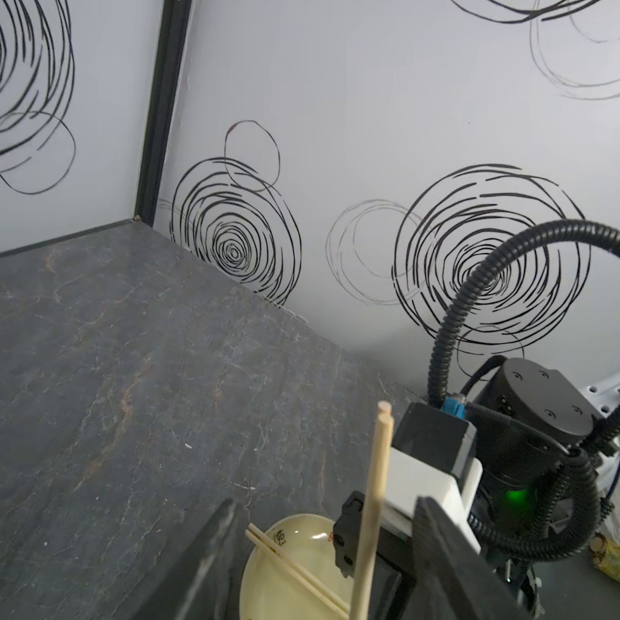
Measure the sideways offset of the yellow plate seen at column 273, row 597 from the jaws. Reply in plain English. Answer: Close to 51 millimeters to the left.
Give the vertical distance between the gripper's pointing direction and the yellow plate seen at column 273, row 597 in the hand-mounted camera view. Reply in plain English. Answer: Jog 286 millimeters down.
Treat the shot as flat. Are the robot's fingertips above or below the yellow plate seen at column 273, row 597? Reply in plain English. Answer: In the shot, the robot's fingertips are above the yellow plate seen at column 273, row 597.
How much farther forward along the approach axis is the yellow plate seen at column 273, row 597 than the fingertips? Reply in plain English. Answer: Looks like 118 millimeters.
